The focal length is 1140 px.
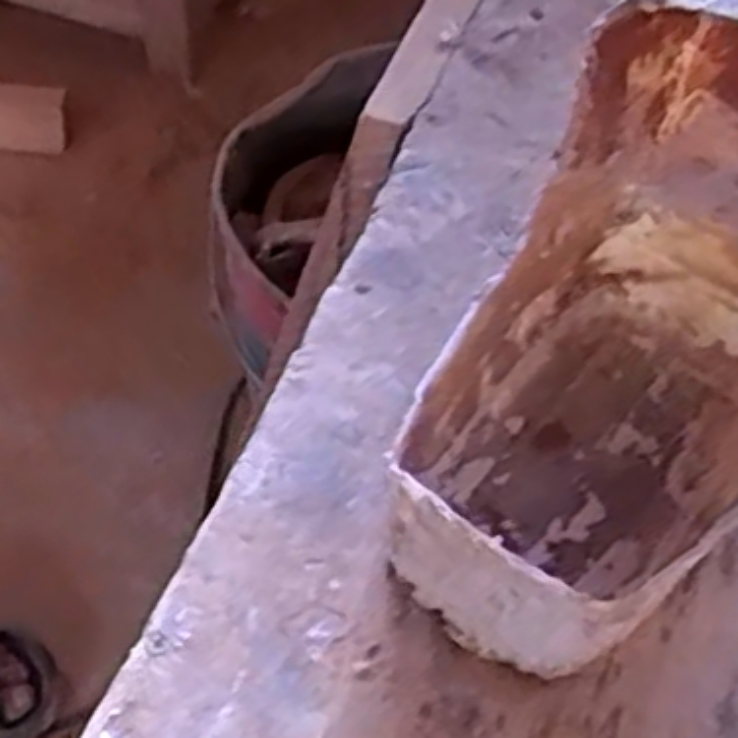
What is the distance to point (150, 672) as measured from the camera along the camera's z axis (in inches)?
14.44

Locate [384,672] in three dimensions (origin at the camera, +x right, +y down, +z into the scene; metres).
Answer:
(0.005, 0.100, 0.371)

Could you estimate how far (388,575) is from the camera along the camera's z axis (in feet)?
1.262

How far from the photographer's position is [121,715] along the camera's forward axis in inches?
14.12

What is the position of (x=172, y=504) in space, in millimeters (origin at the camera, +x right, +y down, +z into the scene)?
(-199, 138, 1143)

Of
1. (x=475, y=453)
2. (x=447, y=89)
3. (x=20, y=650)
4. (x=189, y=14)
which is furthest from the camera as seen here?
(x=189, y=14)

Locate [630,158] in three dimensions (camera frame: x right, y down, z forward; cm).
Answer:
(8.8, -7.1, 38.6)

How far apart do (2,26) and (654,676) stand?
1.366m

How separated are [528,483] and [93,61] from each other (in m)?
1.246

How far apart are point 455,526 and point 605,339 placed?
0.496 feet

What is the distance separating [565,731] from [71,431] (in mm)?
906

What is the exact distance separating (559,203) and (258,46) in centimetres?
130.6

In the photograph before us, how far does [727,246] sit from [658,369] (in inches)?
2.25

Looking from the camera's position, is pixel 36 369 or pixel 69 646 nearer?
pixel 69 646

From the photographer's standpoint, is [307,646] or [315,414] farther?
[315,414]

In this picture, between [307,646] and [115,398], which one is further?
[115,398]

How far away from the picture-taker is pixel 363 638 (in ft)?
1.231

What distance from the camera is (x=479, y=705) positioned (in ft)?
1.190

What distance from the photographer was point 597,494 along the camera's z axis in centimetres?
40.8

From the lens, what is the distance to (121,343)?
122.7 cm

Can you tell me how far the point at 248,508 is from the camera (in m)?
0.399

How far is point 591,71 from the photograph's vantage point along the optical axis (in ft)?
1.047

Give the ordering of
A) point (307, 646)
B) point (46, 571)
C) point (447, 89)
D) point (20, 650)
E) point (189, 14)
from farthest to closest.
point (189, 14), point (46, 571), point (20, 650), point (447, 89), point (307, 646)
